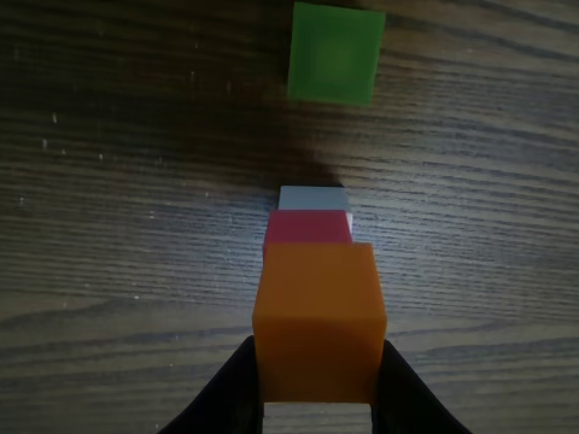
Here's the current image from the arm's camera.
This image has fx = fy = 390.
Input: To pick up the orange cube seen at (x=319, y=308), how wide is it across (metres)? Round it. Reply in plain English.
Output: Side to side, the width of the orange cube seen at (x=319, y=308) is about 0.03 m.
